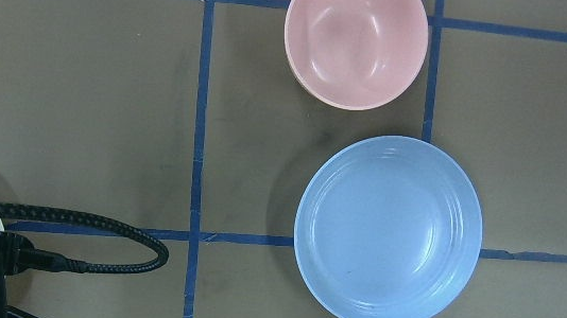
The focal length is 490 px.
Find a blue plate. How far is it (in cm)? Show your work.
Position in the image: (389, 225)
Opposite edges: (294, 232), (481, 232)
Apparent size = 481 - 294 = 187 px
True size ≈ 19.6 cm
Distance = focal length · true size / apparent size = 490 · 19.6 / 187 = 51.4 cm
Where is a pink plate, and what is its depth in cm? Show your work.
Position in the image: (356, 24)
Opposite edges: (285, 38), (427, 38)
Apparent size = 427 - 285 = 142 px
True size ≈ 13.4 cm
Distance = focal length · true size / apparent size = 490 · 13.4 / 142 = 46.2 cm
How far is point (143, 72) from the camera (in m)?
0.489
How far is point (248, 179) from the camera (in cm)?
51.0
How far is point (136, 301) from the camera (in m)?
0.509
